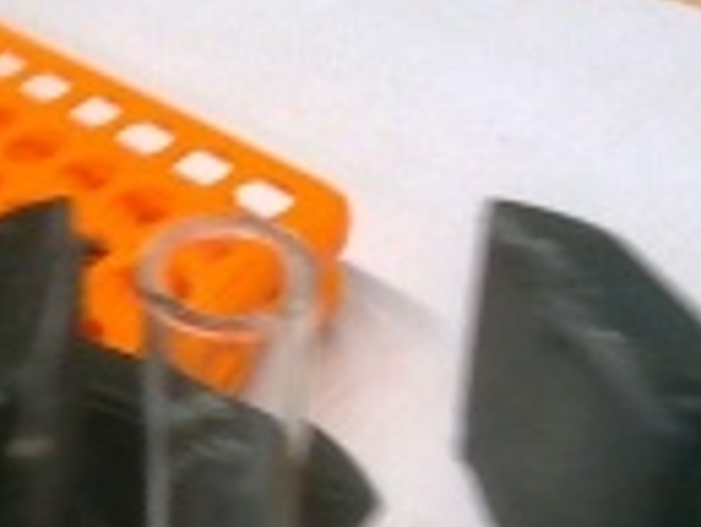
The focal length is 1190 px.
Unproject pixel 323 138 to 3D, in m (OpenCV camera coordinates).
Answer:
(-0.011, -0.043, 0.408)

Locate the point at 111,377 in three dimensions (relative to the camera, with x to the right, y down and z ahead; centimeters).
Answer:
(-2.2, 1.0, 10.6)

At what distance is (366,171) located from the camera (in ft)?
1.30

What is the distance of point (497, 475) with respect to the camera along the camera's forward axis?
4.71 inches

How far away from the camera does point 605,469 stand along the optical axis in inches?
3.93

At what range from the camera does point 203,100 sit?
16.92 inches

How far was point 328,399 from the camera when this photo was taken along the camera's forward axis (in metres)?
0.32

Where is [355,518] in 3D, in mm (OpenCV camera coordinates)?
(0, 23, 109)

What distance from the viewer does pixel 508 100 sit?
0.42 metres

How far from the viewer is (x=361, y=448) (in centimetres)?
30.7

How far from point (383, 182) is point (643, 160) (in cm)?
8.3

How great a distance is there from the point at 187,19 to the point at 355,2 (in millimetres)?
68

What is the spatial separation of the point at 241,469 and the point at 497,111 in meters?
0.34

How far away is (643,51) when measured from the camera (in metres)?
0.45

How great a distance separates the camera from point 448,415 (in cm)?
31.4

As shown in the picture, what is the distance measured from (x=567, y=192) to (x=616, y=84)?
0.219 ft
